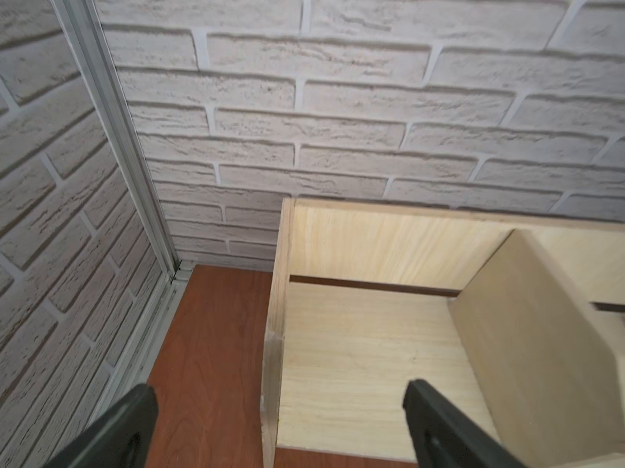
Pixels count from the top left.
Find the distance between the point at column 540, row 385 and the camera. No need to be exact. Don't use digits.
eight inches

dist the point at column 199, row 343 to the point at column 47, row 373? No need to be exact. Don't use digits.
nine inches

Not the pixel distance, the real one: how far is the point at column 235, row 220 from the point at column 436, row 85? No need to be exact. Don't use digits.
sixteen inches

